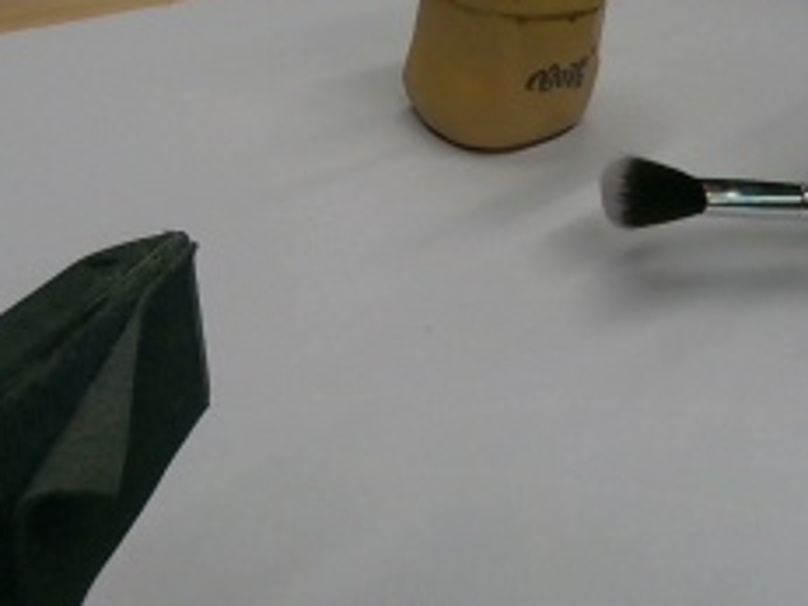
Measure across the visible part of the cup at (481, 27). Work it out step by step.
Actual size ≈ 7.4 cm
Edge pixels: (417, 16), (595, 49)
Size in pixels = √((595 - 417)² + (49 - 16)²) = 181 px
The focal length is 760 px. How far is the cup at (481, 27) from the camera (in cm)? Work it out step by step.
Distance = focal length × actual size / size in pixels = 760 × 7.4 / 181 = 31.1 cm
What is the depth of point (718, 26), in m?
0.479
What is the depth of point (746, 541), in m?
0.186
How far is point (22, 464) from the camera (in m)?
0.058
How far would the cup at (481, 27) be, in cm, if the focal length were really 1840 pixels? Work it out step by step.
Distance = focal length × actual size / size in pixels = 1840 × 7.4 / 181 = 75.2 cm
